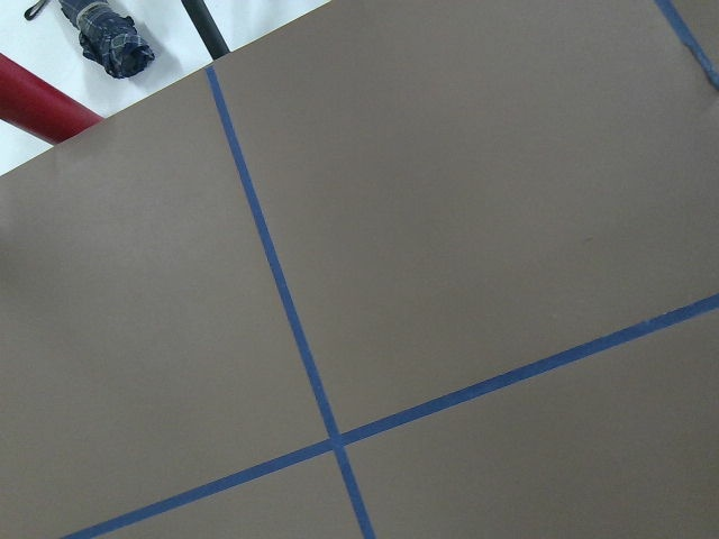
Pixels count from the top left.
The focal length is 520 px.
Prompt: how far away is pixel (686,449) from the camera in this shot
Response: Maybe 380 millimetres.

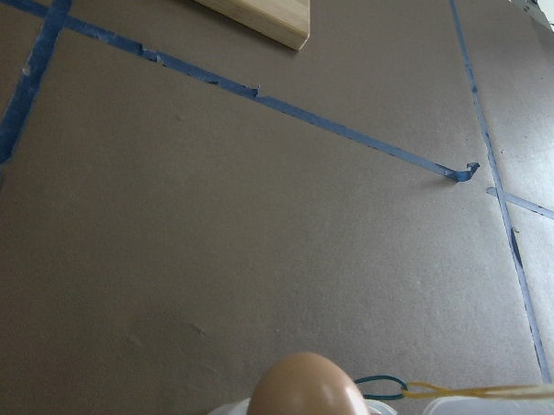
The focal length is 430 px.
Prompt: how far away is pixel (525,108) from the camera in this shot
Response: Maybe 537 millimetres.

